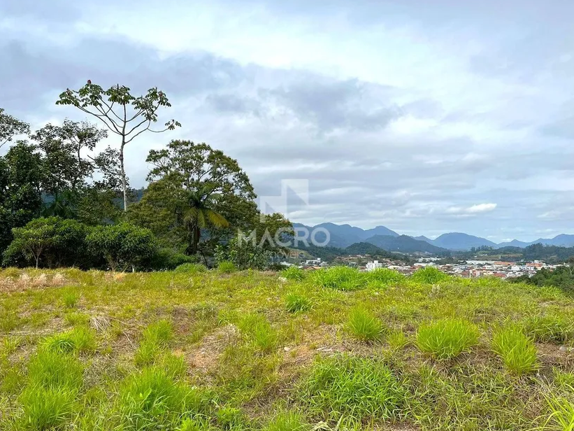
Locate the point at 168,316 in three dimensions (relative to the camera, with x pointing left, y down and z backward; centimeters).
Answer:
(166, 141, -490)

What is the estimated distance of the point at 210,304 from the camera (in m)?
5.45

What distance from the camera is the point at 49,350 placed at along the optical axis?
11.8 feet

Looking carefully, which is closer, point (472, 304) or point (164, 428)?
point (164, 428)

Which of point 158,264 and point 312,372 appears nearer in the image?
point 312,372

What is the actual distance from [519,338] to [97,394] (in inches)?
138

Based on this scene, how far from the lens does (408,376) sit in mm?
2888

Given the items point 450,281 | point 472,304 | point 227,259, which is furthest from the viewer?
point 227,259

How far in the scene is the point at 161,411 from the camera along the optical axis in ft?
7.84

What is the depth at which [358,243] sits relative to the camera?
102ft

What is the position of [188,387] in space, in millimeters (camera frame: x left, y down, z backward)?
(780, 1364, -2777)

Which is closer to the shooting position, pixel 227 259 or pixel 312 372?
pixel 312 372

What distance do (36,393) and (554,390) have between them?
383 centimetres

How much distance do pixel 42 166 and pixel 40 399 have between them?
1660cm

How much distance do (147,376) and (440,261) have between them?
1362 cm

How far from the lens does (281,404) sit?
2.74 meters

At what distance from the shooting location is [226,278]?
28.3ft

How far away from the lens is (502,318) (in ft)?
12.9

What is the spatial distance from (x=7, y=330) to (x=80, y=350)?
1619 mm

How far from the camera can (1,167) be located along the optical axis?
48.8 ft

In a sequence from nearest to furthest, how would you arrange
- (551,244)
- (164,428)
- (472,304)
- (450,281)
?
(164,428), (472,304), (450,281), (551,244)

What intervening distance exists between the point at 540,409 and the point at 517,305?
2.43 meters

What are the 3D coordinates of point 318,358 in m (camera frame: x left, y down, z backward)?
(-0.28, 1.30, -3.19)
